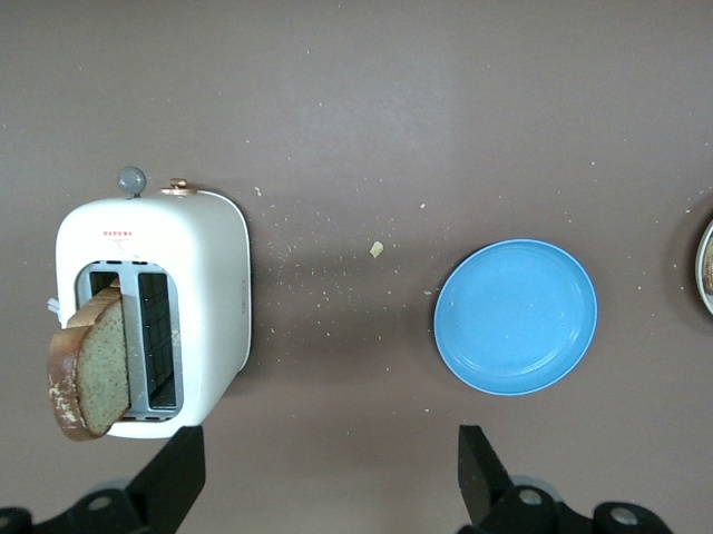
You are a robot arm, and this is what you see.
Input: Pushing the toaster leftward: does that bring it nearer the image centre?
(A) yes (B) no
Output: (B)
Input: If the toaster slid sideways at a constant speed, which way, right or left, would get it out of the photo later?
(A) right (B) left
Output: (A)
